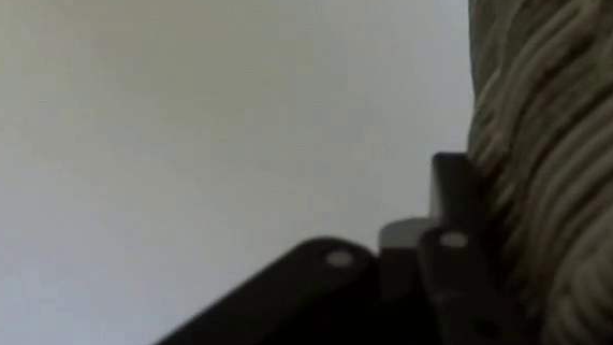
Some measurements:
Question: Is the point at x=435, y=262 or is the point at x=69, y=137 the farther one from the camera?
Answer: The point at x=69, y=137.

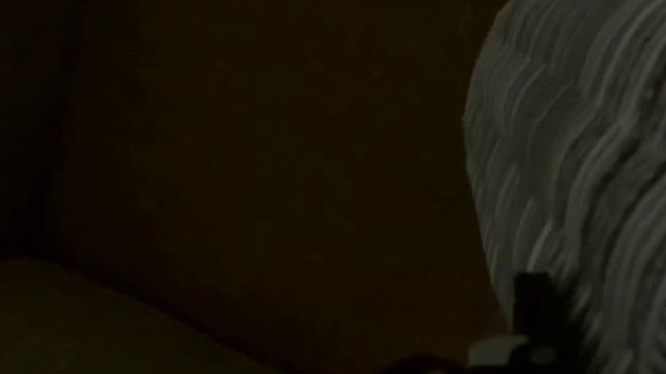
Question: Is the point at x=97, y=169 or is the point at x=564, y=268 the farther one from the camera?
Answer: The point at x=97, y=169.

